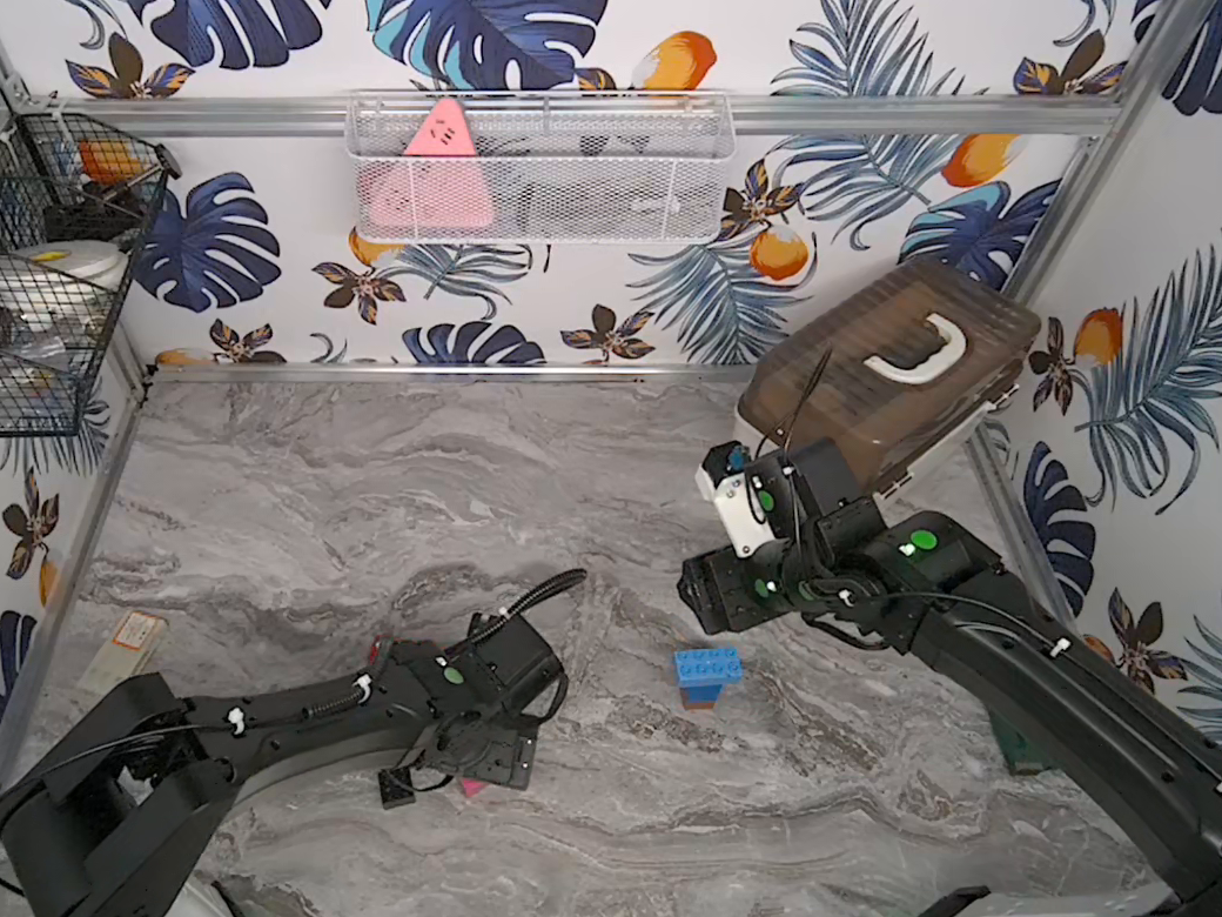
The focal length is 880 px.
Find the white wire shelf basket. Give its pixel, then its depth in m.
(563, 165), 1.036 m
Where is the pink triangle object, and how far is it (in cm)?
(427, 186), 89.3 cm
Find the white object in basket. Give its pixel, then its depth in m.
(59, 294), 0.825 m
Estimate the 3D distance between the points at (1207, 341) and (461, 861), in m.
0.874
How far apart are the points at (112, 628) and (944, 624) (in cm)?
83.6
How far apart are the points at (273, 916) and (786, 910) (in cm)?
47.3
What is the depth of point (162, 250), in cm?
112.2
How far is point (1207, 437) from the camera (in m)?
0.849
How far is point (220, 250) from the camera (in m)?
1.121
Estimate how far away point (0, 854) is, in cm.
84.1
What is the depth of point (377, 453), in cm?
114.8
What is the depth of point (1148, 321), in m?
0.926
